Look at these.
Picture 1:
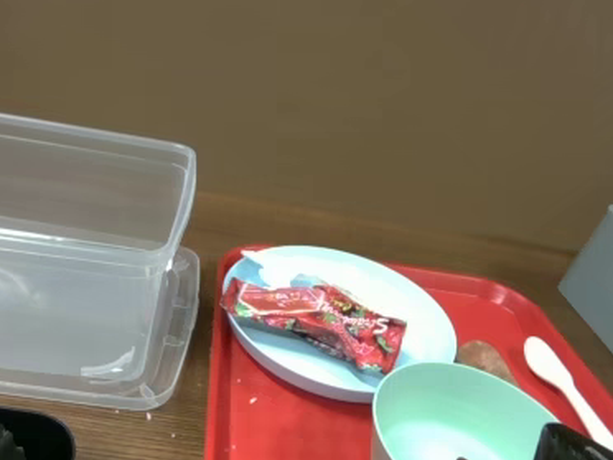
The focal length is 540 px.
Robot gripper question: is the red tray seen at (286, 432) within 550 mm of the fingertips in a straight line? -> yep
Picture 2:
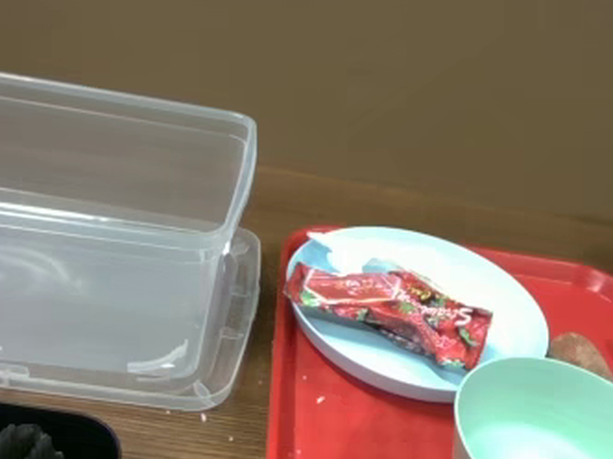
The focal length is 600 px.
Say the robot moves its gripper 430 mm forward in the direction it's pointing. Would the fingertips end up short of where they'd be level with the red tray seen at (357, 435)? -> nope
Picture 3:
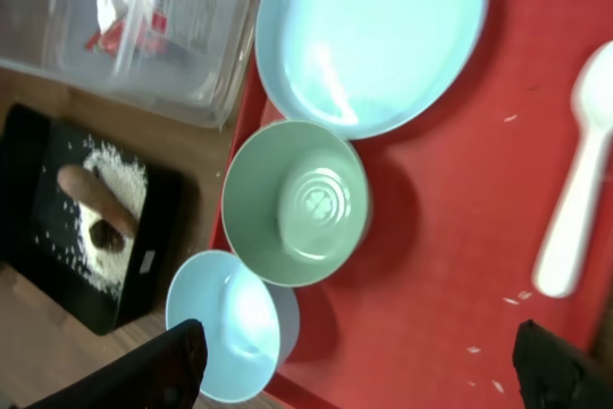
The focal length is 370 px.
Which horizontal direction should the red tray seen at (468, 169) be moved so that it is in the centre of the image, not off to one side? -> left
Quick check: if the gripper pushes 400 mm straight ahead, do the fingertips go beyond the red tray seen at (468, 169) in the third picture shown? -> yep
